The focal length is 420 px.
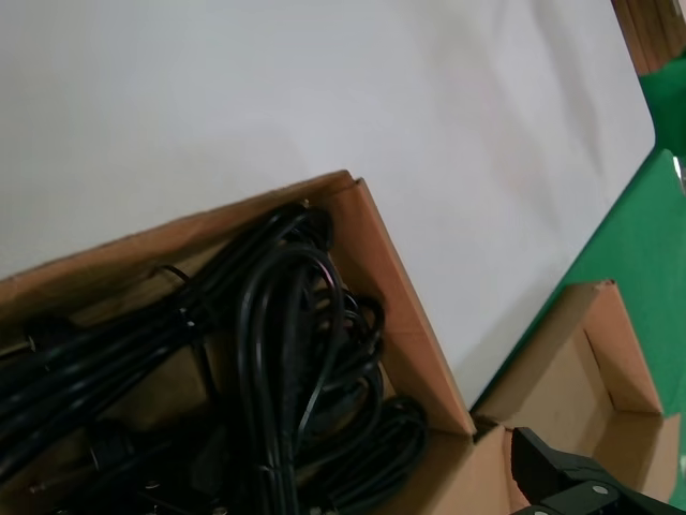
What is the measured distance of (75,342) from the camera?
0.523ft

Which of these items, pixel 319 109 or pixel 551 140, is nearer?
pixel 319 109

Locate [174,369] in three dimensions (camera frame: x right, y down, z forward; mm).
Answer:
(-82, 52, 199)

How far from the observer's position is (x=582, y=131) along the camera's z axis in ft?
1.759

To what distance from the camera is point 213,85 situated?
228 millimetres

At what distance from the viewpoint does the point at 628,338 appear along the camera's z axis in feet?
1.530

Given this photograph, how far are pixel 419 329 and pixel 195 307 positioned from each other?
0.130 meters

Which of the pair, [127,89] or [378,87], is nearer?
[127,89]

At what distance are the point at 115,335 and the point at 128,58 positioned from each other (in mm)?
133

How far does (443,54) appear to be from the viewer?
0.368 m

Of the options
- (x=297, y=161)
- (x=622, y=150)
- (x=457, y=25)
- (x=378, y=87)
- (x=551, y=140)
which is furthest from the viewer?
(x=622, y=150)

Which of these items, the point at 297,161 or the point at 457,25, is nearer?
the point at 297,161

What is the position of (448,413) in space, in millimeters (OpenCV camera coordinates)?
(67, 100, 273)

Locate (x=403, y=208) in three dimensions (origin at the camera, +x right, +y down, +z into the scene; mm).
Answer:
(44, -39, 315)

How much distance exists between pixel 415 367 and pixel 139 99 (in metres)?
0.216

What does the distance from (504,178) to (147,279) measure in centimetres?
33.7

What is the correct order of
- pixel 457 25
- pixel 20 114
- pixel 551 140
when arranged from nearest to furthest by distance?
1. pixel 20 114
2. pixel 457 25
3. pixel 551 140

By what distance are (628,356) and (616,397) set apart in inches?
2.33

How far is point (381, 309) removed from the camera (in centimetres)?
25.5

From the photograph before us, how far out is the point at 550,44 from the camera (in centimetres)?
50.8

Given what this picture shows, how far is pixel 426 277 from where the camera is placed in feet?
1.063

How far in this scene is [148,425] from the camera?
19.0 cm

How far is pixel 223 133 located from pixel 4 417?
0.158 meters
